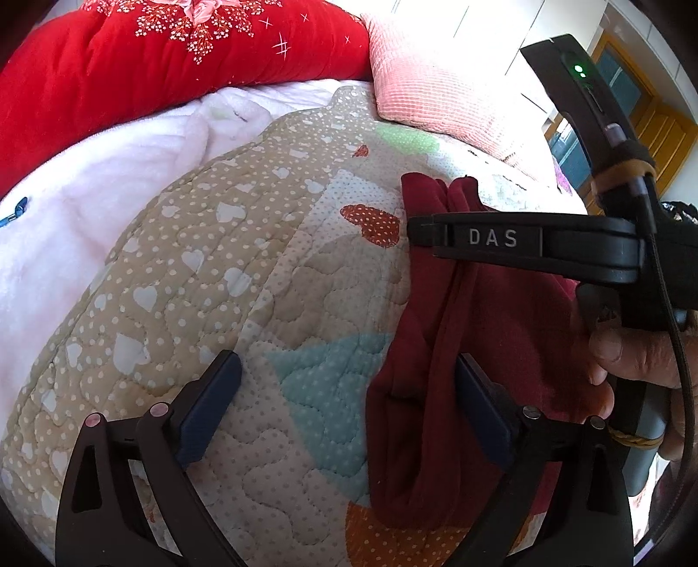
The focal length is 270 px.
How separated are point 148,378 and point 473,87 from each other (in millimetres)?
478

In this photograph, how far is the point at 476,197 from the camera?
0.19m

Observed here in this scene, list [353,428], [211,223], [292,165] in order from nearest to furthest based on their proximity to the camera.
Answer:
[353,428], [211,223], [292,165]

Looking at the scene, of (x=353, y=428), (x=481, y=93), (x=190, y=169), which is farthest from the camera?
(x=481, y=93)

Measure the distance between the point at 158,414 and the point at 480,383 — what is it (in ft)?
0.37

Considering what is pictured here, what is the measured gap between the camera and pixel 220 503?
69 millimetres

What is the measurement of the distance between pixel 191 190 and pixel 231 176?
1.22 inches

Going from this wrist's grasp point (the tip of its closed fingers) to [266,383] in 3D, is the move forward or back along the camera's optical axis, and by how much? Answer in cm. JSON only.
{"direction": "back", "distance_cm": 2.4}

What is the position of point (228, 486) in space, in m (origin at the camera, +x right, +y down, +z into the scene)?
(-0.045, 0.076, 0.075)

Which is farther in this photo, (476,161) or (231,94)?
(476,161)

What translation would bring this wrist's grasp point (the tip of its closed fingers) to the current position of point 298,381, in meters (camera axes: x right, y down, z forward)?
(-0.020, 0.006, -0.019)

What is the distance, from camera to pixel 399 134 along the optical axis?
29.4 centimetres

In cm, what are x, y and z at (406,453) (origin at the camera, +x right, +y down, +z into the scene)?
(2.6, 7.0, 9.6)

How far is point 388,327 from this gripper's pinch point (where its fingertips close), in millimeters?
29

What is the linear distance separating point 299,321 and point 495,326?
0.11 m

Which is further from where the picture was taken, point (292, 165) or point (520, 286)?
point (292, 165)

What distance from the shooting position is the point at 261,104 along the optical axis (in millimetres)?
260

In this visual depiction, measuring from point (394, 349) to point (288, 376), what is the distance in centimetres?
5.0

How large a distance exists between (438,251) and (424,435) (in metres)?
0.08

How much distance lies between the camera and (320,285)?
143 millimetres

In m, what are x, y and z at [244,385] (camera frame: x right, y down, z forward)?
(-0.042, 0.041, 0.103)

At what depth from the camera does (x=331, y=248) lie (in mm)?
160

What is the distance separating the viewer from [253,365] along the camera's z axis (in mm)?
109

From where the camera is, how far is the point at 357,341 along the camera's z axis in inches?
5.18

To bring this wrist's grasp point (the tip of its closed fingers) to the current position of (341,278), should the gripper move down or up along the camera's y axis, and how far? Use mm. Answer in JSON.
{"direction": "up", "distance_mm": 39}

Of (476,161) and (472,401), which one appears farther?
(476,161)

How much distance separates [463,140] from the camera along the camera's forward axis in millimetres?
371
